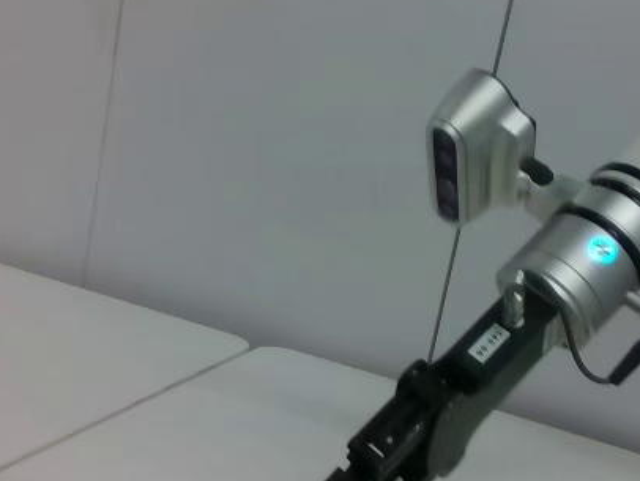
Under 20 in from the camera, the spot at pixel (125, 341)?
No.
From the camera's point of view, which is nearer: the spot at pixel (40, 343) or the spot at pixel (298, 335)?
The spot at pixel (40, 343).
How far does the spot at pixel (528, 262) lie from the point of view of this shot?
20 in.
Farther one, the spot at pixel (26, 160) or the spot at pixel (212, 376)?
The spot at pixel (26, 160).
